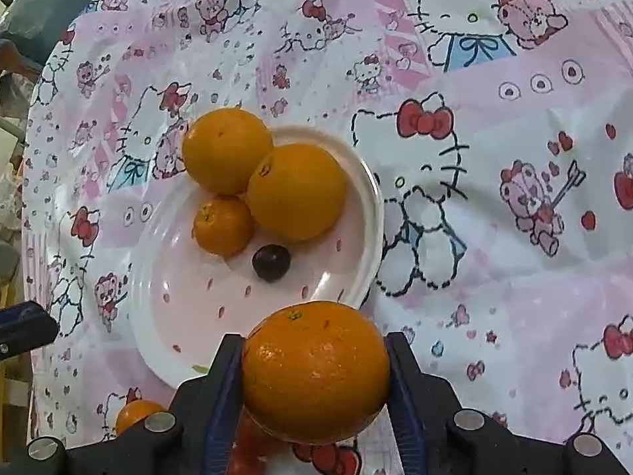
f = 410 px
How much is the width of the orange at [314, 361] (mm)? around 38 mm
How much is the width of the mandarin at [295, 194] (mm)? around 57 mm
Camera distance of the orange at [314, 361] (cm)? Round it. around 10 cm
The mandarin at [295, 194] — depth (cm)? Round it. around 23 cm
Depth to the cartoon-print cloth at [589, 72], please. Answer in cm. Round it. around 19 cm
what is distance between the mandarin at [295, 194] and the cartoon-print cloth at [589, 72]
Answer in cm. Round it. around 20 cm
